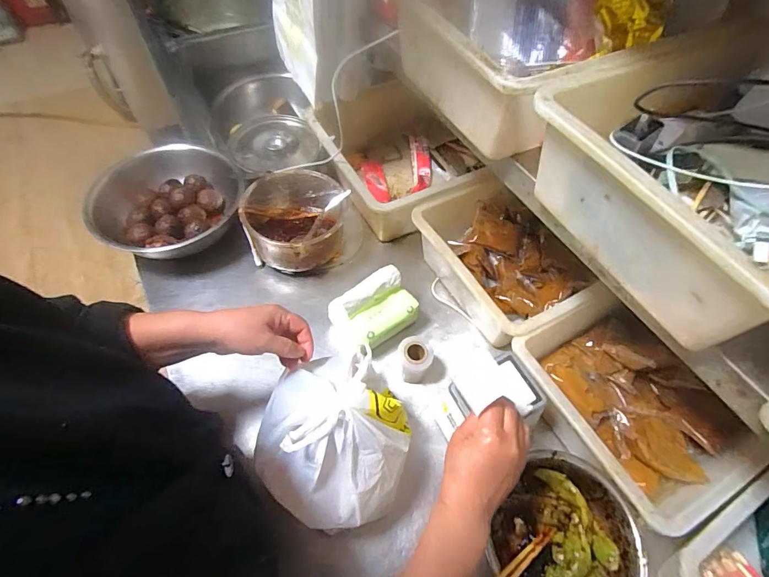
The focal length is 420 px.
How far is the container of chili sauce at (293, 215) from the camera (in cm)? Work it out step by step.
Edges: (238, 209), (348, 209)
True size ≈ 19.8 cm
Size in the image = 348 − 238 = 110 px
Depth = focal length × true size / size in the image = 420 × 19.8 / 110 = 75.6 cm
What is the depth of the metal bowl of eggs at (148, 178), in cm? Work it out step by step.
Edges: (84, 199), (240, 198)
True size ≈ 28.9 cm
Size in the image = √((240 − 84)² + (199 − 198)²) = 156 px
Depth = focal length × true size / size in the image = 420 × 28.9 / 156 = 77.8 cm
